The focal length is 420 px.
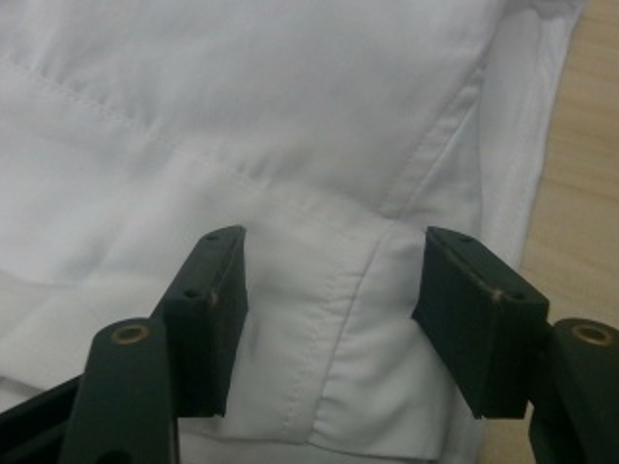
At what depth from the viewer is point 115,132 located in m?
0.119

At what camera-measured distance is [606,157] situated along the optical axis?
0.422 feet

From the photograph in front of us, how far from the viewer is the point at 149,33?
0.444 ft

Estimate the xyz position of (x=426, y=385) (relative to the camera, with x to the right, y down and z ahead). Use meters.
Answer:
(0.024, 0.031, 0.087)

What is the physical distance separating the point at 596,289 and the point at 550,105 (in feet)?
0.196

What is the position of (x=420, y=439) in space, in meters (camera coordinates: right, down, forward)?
(0.022, 0.041, 0.083)

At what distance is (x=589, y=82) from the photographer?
5.49 inches

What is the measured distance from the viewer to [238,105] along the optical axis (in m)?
0.121

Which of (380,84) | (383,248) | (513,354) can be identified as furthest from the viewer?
(380,84)

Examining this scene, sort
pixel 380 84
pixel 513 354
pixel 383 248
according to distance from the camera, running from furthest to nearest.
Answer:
pixel 380 84, pixel 383 248, pixel 513 354

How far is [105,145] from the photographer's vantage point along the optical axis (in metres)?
0.117

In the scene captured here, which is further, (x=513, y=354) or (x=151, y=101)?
(x=151, y=101)

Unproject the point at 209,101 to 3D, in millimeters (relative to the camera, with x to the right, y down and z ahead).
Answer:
(-29, -38, 122)

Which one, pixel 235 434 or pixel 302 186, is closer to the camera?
pixel 235 434

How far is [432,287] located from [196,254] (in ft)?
0.161

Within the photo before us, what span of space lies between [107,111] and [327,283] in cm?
8.5

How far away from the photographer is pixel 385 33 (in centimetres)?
13.2

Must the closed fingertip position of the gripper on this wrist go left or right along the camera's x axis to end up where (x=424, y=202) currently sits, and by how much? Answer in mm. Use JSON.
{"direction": "right", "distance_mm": 23}

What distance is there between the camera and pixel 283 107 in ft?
0.395

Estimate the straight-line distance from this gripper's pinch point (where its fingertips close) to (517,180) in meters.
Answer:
0.061

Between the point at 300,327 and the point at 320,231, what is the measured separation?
23mm

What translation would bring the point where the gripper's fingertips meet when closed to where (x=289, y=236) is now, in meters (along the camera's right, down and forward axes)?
(-0.010, -0.005, -0.012)

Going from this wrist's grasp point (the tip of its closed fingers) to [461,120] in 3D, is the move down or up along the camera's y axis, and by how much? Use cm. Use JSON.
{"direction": "up", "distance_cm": 3.7}

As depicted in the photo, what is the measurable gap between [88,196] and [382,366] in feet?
0.283

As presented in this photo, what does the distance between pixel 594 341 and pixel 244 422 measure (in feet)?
0.211

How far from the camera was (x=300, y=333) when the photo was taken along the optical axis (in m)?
0.092

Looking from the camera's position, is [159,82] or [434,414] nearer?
[434,414]
